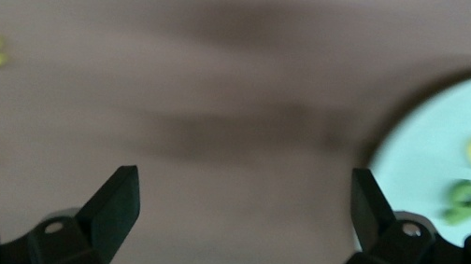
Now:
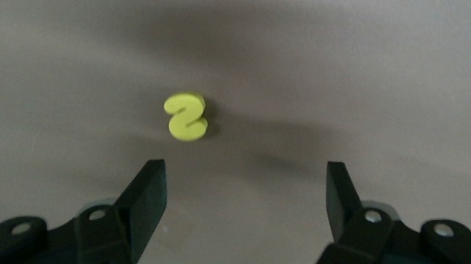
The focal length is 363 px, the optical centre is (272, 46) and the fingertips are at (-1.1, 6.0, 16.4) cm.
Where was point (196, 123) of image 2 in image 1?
out of view
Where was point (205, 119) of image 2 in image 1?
[2, 54]
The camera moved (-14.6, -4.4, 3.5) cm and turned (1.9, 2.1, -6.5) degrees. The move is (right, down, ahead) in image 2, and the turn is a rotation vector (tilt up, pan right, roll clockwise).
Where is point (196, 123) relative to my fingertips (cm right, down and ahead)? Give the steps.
In image 1: out of view, so can't triangulate
Depth by eye ~ 18.8 cm
Right of the camera = (x - centre x) * depth / focal length = (196 - 272) * 18.8 / 363 = -3.9 cm
Down from the camera = (y - centre y) * depth / focal length = (123 - 46) * 18.8 / 363 = 4.0 cm
Offset = (right, down, depth) - fingertips = (-3.9, 4.0, 18.8) - (-1.1, 6.0, 16.4) = (-2.8, -2.0, 2.4) cm
Is that point where the fingertips would close? no
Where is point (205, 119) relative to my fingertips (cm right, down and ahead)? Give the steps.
In image 1: (2, 54)
Lens distortion: small
Without the rotation = (2, 54) rotated by (-1.9, -2.1, 6.5) degrees = (-19, 34)
Shift in x = -19 - 205 = -224 px
Pixels from centre = -19 - 272 = -291 px
Depth = (focal length * move right - pixels from centre * move ahead) / shift = (363 * (-14.6) - (-291) * 3.5) / (-224) = (-5299.8 - (-1018.5)) / (-224) = -4281.3 / (-224) = 19.1 cm
Right of the camera = (x - centre x) * depth / focal length = (205 - 272) * 19.1 / 363 = -3.5 cm
Down from the camera = (y - centre y) * depth / focal length = (119 - 46) * 19.1 / 363 = 3.8 cm
Offset = (right, down, depth) - fingertips = (-3.5, 3.8, 19.1) - (-1.1, 6.0, 16.4) = (-2.4, -2.2, 2.7) cm
Is that point where the fingertips would close? no
